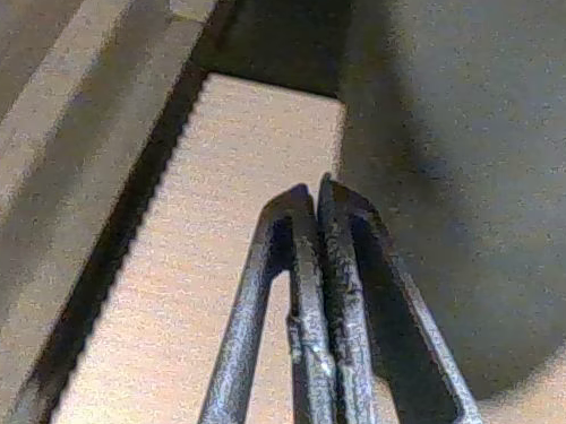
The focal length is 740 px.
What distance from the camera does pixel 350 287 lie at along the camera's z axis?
0.343ft

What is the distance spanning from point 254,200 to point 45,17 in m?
0.116

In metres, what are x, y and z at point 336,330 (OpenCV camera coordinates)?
(0.007, 0.016, 0.098)

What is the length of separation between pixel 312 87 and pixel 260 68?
0.019 m

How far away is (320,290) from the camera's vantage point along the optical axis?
0.106 meters

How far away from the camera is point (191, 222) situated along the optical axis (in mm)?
201

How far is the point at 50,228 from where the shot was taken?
265 mm

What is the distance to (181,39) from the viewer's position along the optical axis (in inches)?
13.79

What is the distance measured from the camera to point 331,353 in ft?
0.313

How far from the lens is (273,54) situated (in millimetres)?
250

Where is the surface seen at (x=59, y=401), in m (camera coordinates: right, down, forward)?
(-0.051, 0.043, 0.165)

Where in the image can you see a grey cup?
[548, 126]

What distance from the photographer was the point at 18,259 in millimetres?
246
